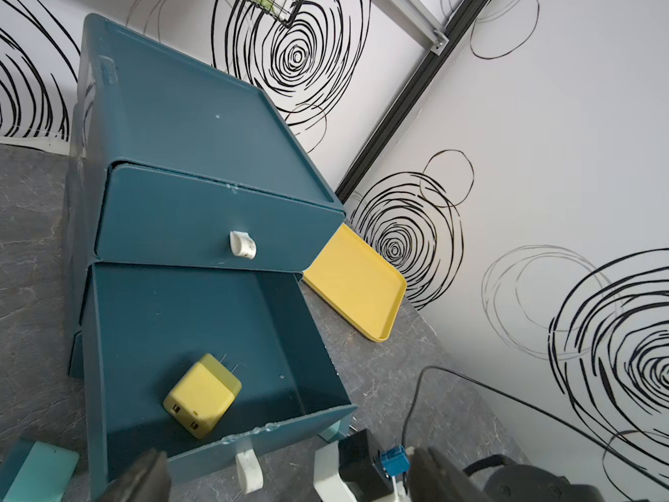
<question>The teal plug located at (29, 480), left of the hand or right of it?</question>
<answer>left</answer>
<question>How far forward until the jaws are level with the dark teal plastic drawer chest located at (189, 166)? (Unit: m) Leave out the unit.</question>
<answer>0.156</answer>
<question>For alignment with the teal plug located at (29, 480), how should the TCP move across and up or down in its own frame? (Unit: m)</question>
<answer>left 0.178, down 0.136</answer>
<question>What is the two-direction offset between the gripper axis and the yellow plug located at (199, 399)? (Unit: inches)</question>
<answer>left 2.6, down 4.1</answer>
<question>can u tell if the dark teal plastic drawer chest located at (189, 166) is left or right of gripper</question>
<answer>left</answer>
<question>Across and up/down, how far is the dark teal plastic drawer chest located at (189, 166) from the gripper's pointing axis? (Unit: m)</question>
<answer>left 0.062, up 0.047</answer>
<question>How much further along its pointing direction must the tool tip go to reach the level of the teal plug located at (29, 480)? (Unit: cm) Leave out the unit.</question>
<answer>8.4</answer>
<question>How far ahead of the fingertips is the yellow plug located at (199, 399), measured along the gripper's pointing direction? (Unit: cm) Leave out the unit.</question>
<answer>12.1</answer>
